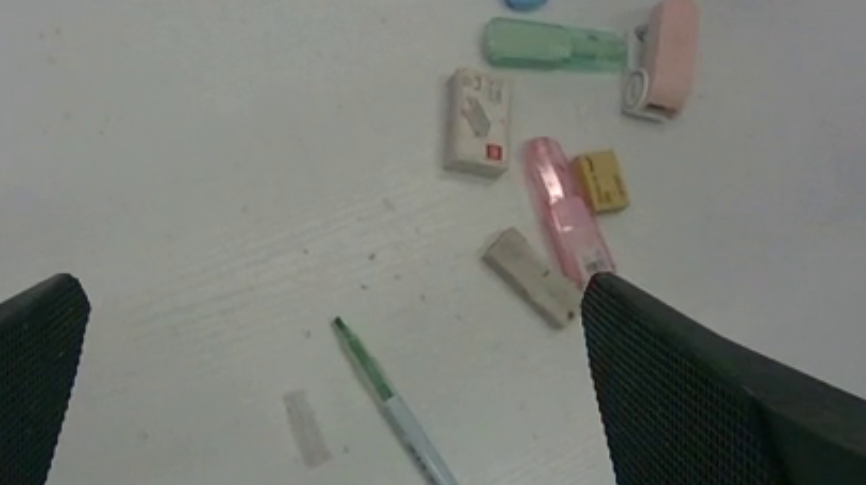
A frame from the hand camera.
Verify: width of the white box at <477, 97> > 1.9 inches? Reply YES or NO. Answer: NO
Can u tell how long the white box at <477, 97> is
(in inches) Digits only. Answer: 2.2
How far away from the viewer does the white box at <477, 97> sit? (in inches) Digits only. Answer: 17.2
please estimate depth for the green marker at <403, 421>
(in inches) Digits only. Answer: 15.2
